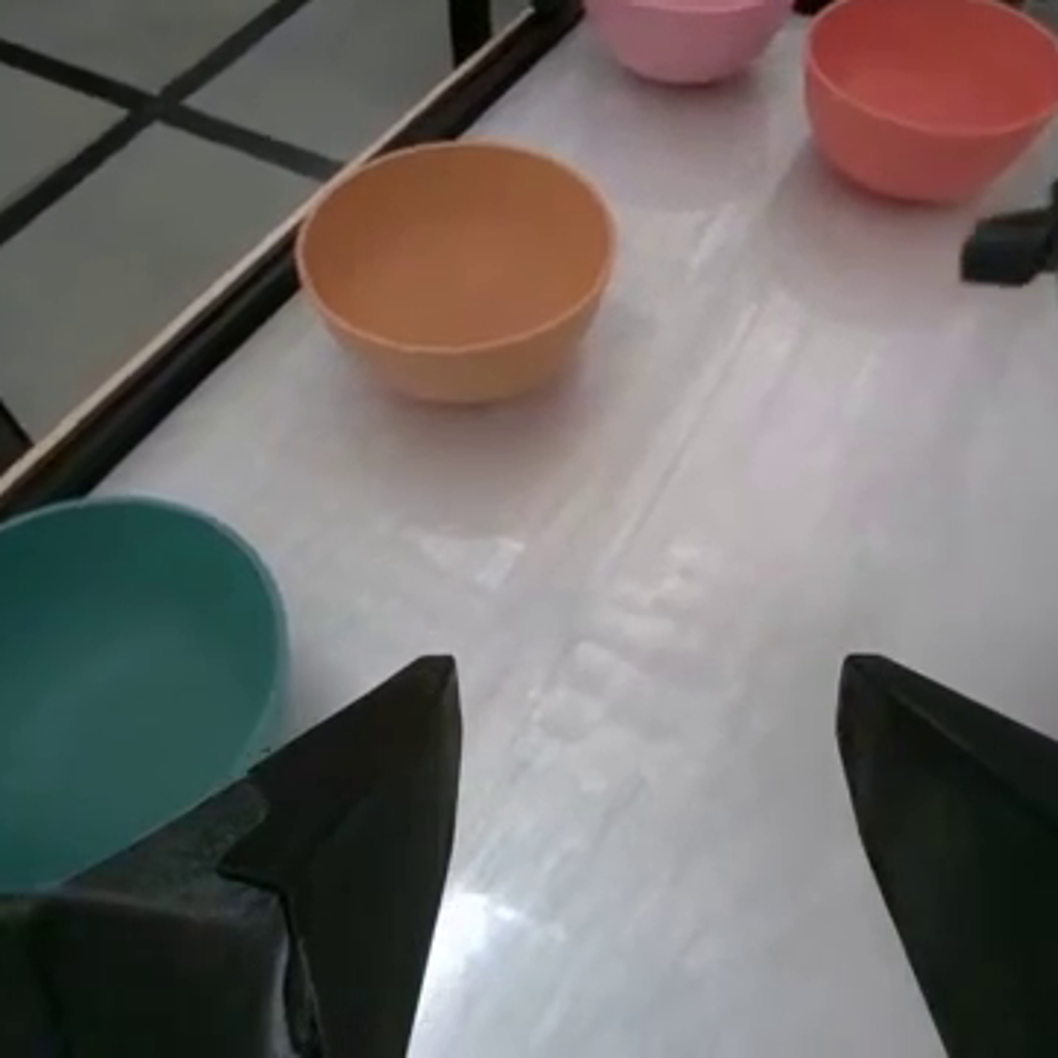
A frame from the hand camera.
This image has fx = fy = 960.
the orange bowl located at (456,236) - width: 15cm.
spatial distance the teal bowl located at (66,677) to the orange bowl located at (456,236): 30cm.
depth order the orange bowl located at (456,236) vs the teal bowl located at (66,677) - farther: The orange bowl.
